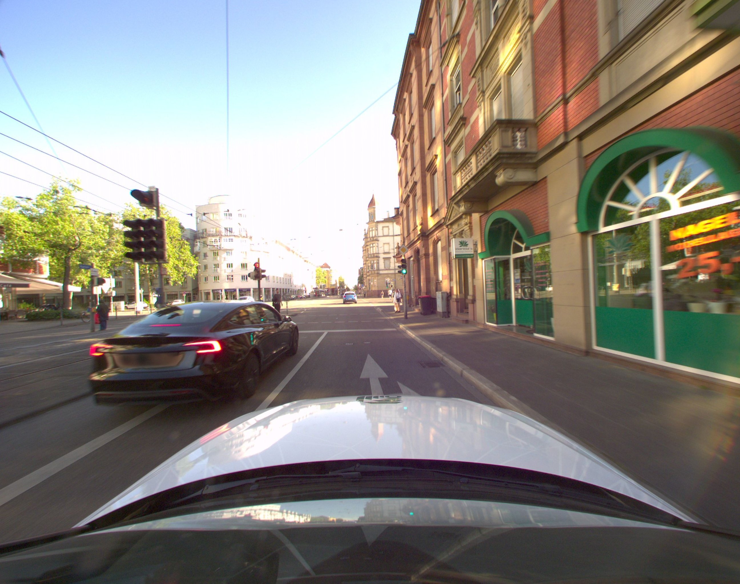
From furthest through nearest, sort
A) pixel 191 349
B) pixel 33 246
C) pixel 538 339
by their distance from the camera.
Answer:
pixel 33 246 → pixel 538 339 → pixel 191 349

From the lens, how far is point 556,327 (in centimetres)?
616

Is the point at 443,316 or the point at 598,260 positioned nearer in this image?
the point at 598,260

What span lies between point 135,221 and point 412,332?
28.0 feet

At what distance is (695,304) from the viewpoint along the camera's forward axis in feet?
13.2

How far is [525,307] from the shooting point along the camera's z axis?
8390 millimetres

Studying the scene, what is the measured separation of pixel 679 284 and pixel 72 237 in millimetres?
37503

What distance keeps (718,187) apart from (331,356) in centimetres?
679

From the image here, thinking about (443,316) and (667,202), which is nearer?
(667,202)

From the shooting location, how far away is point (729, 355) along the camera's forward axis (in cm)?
344

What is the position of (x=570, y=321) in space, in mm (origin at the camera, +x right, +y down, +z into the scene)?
(4081, 648, 5779)

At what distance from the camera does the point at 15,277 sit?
2418 centimetres

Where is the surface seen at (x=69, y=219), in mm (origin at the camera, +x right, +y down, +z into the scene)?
(-27587, -6342, 24960)

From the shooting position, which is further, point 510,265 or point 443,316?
point 443,316

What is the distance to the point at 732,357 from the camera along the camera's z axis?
343 cm

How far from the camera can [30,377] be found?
17.1 feet

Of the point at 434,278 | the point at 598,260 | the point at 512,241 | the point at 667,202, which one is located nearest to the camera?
the point at 667,202

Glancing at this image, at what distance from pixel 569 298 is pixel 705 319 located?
2.12 metres

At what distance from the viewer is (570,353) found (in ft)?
18.5

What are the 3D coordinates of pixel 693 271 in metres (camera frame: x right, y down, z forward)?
(4.34, -0.26, 3.77)

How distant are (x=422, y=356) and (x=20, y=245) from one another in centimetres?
3269

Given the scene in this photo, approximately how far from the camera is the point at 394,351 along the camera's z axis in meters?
7.20

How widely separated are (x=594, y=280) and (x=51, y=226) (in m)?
35.1
